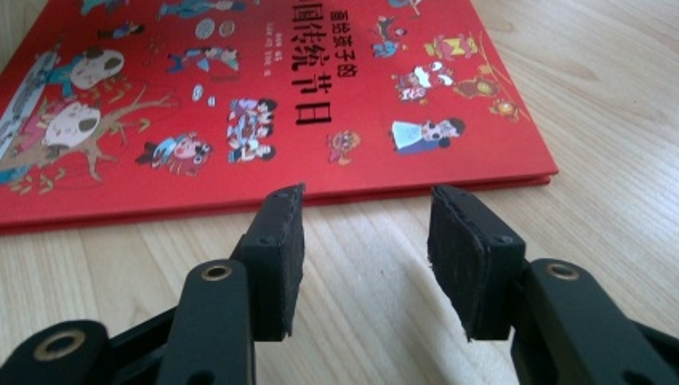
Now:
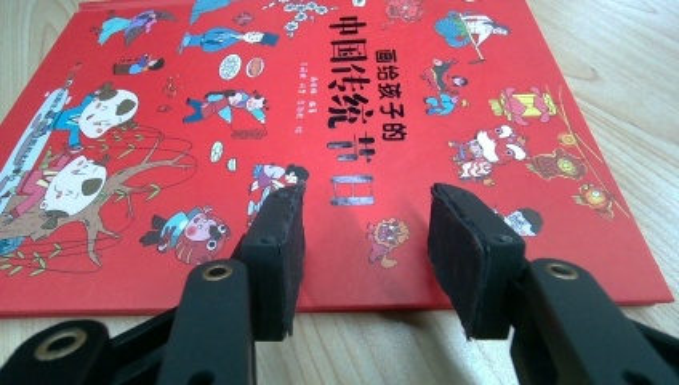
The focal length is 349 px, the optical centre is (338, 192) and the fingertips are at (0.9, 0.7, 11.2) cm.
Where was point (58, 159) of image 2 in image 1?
[54, 106]
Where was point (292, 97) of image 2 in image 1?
[260, 49]
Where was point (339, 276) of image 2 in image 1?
[304, 174]
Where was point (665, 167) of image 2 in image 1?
[562, 91]
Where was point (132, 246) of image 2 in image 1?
[128, 165]
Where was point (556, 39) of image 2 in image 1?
[480, 2]
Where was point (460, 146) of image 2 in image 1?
[400, 78]
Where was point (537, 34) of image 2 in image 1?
out of view
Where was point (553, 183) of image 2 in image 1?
[473, 100]
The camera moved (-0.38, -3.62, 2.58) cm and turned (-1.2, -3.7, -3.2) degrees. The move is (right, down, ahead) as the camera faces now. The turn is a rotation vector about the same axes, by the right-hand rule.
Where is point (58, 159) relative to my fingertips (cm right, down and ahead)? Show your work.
In image 1: (54, 106)
Lens distortion: small
Corrected for the turn = (54, 106) rotated by (1.2, 3.7, 3.2) degrees = (93, 88)
Parallax in y = 88 − 159 = -71 px
Pixels from centre = 88 − 192 = -104 px
Depth = (focal length × move down − pixels from centre × move ahead) / parallax = (349 × (-3.62) − (-104) × 2.58) / (-71) = (-1263.38 − (-268.32)) / (-71) = -995.06 / (-71) = 14.0 cm
Right of the camera ≈ -11.4 cm
Down from the camera ≈ -1.3 cm
Offset = (right, down, depth) − fingertips = (-11.4, -1.3, 14.0) − (0.9, 0.7, 11.2) = (-12.3, -2.0, 2.8) cm
Between the fingers? no
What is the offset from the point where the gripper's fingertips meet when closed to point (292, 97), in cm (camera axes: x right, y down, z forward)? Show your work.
In image 1: (260, 49)
Lens distortion: small
Corrected for the turn = (260, 49) rotated by (1.2, 3.7, 3.2) degrees = (291, 39)
Parallax in y = 39 − 97 = -58 px
Pixels from centre = 39 − 192 = -153 px
Depth = (focal length × move down − pixels from centre × move ahead) / parallax = (349 × (-3.62) − (-153) × 2.58) / (-58) = (-1263.38 − (-394.74)) / (-58) = -868.64 / (-58) = 15.0 cm
Right of the camera = (x − centre x) × depth / focal length = (292 − 338) × 15.0 / 349 = -2.0 cm
Down from the camera = (y − centre y) × depth / focal length = (97 − 192) × 15.0 / 349 = -4.1 cm
Offset = (right, down, depth) − fingertips = (-2.0, -4.1, 15.0) − (0.9, 0.7, 11.2) = (-2.9, -4.8, 3.8) cm
Between the fingers? no
